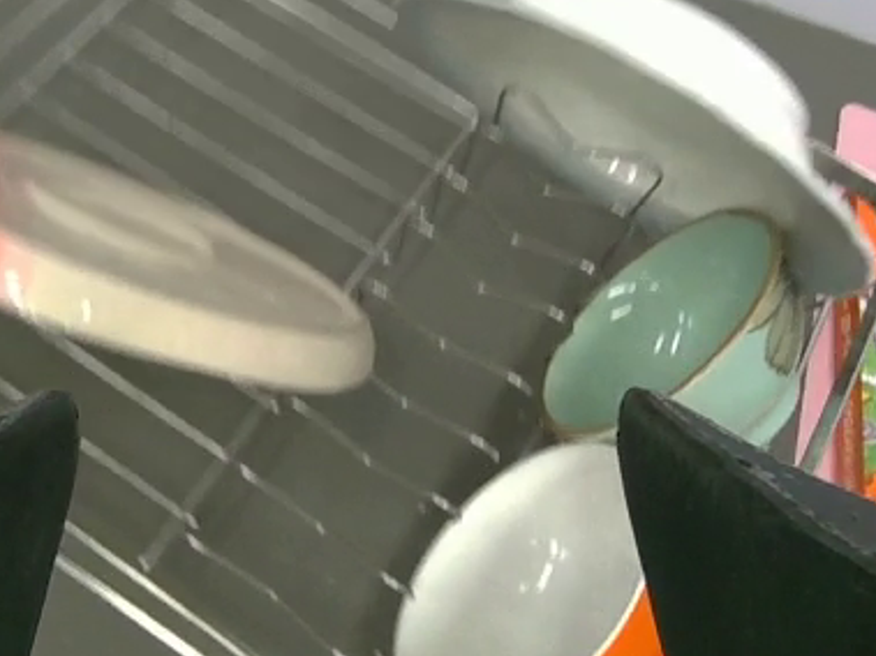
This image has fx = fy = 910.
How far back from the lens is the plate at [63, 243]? About 10.3 inches
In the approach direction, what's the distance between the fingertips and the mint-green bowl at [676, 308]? About 6.1 inches
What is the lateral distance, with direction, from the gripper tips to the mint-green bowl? 5.2 inches right
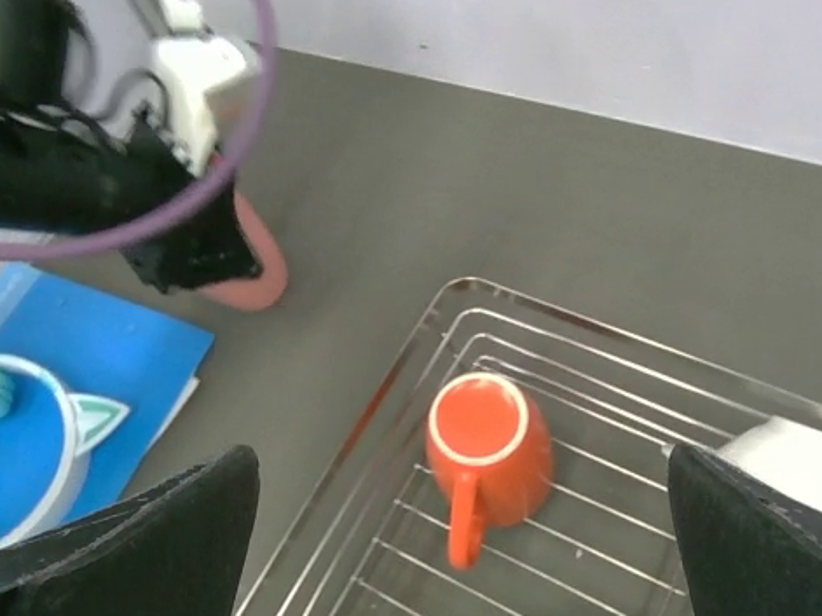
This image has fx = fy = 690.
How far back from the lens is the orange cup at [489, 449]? About 15.2 inches
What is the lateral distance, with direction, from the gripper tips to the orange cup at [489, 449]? 0.4 inches right
